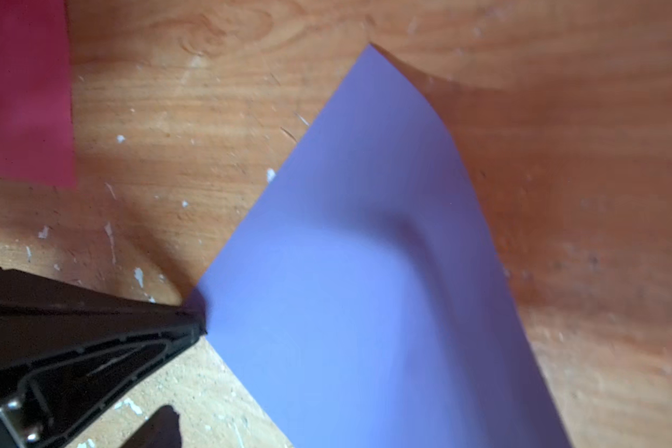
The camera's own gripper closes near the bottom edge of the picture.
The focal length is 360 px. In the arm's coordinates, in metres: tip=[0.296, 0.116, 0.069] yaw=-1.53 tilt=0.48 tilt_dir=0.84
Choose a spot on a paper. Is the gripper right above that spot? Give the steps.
Paper: pixel (362, 319)
Spot straight below the gripper: (379, 333)
Gap right in the image ≈ -0.008 m
Gap up in the image ≈ 0.004 m
Image right, in the arm's axes = (cos(yaw), sin(yaw)) = (cos(-1.53), sin(-1.53)) = (0.041, -0.999)
Image up, in the arm's axes = (-sin(yaw), cos(yaw)) = (0.999, 0.041)
Move = gap right * image right + gap up * image up = -0.008 * (0.041, -0.999) + 0.004 * (0.999, 0.041) = (0.004, 0.008) m
Target = tip + move = (0.296, 0.116) + (0.004, 0.008) = (0.300, 0.124) m
Distance to move = sqrt(0.004^2 + 0.008^2) = 0.009 m
Lined up (within 0.02 m)? 0.009 < 0.02, so yes
